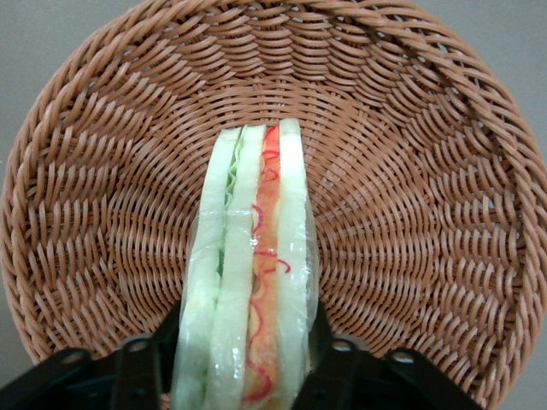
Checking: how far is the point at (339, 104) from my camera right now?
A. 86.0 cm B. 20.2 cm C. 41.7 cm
B.
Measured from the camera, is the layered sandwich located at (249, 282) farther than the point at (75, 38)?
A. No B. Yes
A.
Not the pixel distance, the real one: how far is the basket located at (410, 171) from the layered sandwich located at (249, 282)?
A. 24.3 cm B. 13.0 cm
B.
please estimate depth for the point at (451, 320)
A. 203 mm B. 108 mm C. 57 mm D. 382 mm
A.
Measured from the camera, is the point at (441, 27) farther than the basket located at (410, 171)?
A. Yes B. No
B.
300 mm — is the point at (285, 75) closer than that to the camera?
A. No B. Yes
B.
